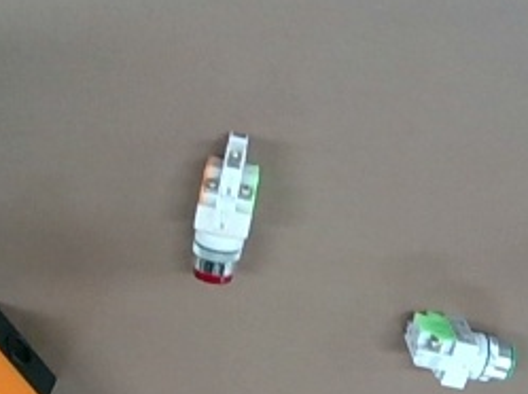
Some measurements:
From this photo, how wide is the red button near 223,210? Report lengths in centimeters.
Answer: Somewhere near 3.0cm.
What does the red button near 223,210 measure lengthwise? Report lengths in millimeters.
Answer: close to 83mm
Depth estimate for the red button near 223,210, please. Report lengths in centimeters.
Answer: It's about 44.6cm away.
